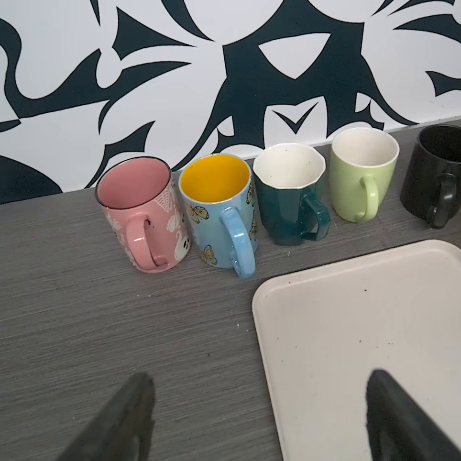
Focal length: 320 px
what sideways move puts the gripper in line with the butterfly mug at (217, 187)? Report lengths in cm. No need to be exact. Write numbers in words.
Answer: left by five centimetres
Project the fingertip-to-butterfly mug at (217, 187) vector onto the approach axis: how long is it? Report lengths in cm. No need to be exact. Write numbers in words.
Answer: thirty-two centimetres
